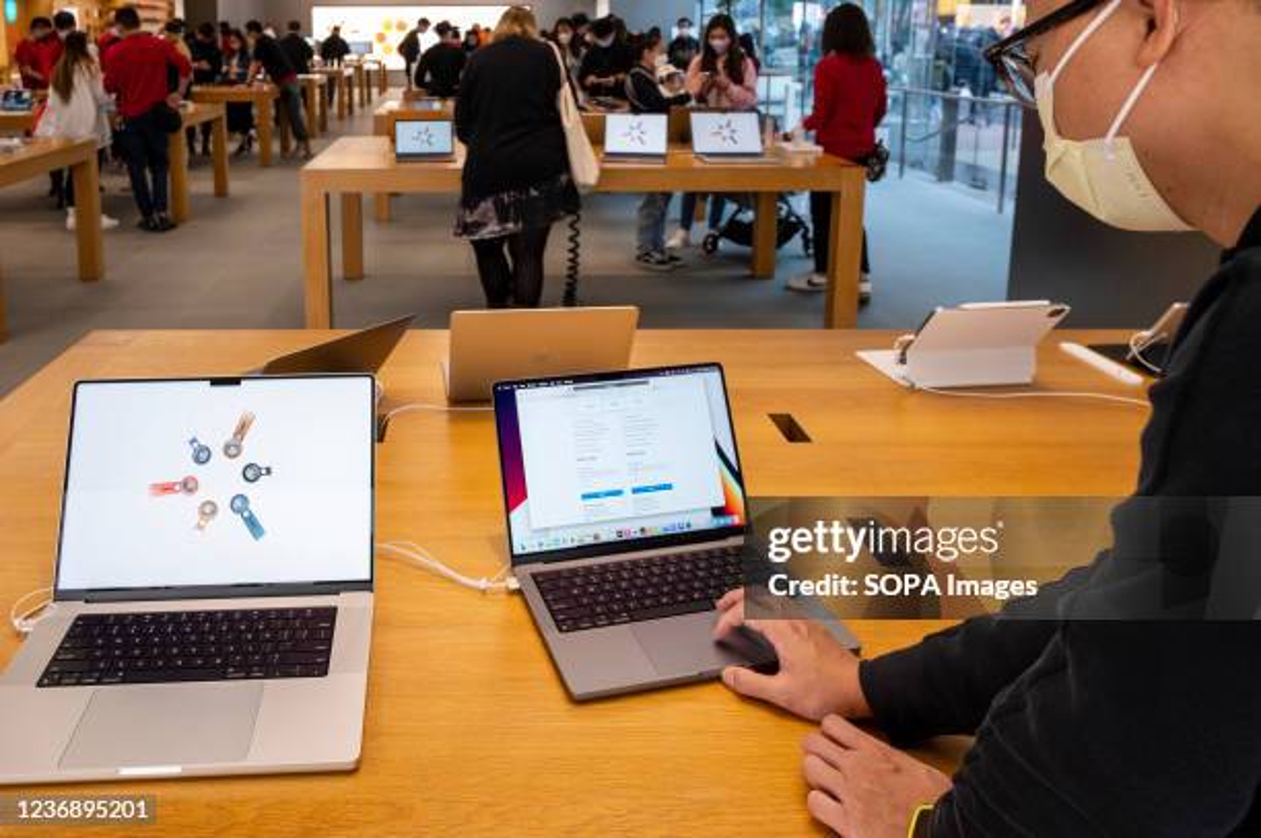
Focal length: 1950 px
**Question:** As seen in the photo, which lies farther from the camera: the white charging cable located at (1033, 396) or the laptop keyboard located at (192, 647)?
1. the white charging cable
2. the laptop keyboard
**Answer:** 1

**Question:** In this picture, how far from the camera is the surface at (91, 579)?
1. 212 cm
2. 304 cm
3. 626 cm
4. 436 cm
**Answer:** 1

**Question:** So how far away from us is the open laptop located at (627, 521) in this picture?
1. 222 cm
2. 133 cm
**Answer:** 1

